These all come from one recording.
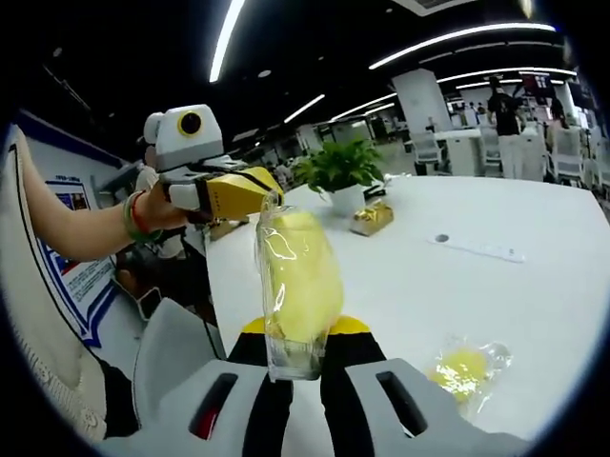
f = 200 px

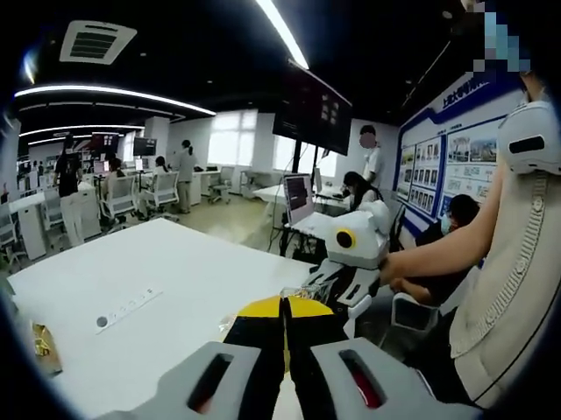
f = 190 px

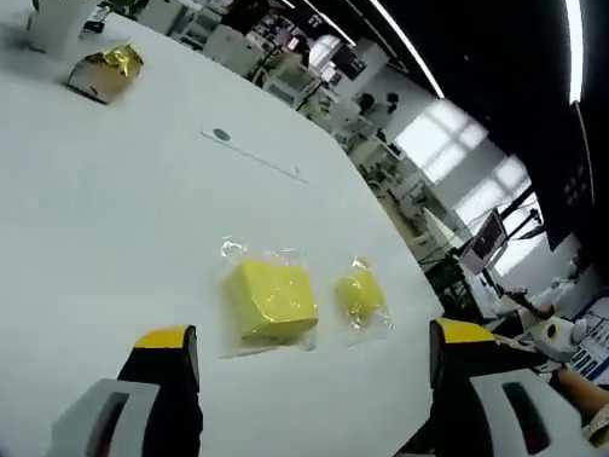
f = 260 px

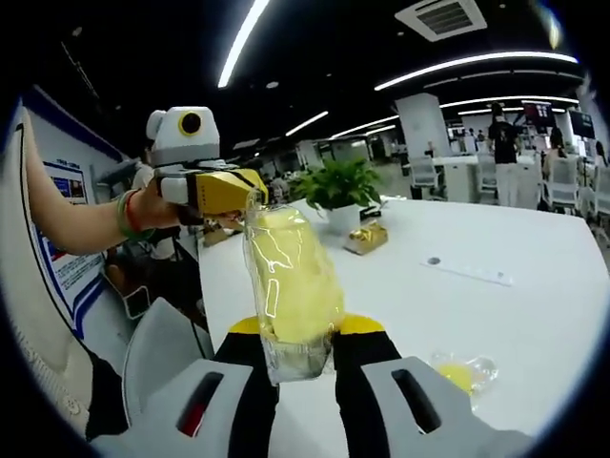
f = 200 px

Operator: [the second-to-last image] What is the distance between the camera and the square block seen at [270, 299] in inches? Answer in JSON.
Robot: {"answer_in": 9.7}
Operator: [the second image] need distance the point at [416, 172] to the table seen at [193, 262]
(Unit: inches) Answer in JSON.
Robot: {"answer_in": 133.7}
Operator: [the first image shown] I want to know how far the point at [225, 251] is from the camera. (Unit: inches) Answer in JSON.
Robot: {"answer_in": 41.2}
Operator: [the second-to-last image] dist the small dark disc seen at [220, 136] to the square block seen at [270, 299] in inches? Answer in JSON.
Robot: {"answer_in": 14.5}
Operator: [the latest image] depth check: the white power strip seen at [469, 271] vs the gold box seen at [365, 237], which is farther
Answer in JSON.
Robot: {"answer": "gold box"}
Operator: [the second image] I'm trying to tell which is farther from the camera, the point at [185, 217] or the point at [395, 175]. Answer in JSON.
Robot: {"answer": "point at [395, 175]"}
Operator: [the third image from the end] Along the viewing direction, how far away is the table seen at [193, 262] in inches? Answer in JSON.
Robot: {"answer_in": 25.7}
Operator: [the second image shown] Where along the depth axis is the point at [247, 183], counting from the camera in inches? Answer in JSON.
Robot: {"answer_in": 199.6}
